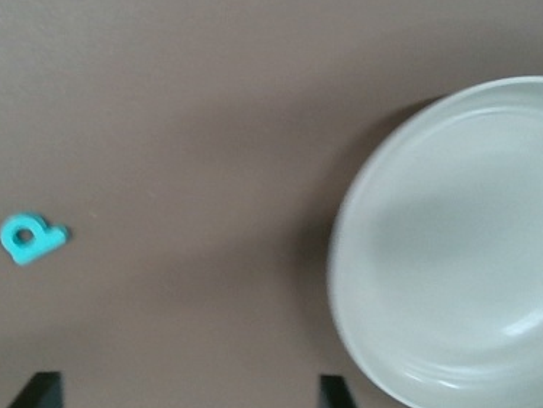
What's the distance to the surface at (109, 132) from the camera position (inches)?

11.4 inches

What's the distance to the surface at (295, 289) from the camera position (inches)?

12.8 inches

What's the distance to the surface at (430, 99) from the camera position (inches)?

12.1 inches

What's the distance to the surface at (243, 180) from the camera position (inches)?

12.0 inches

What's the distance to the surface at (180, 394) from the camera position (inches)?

13.1 inches

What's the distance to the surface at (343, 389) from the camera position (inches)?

5.7 inches

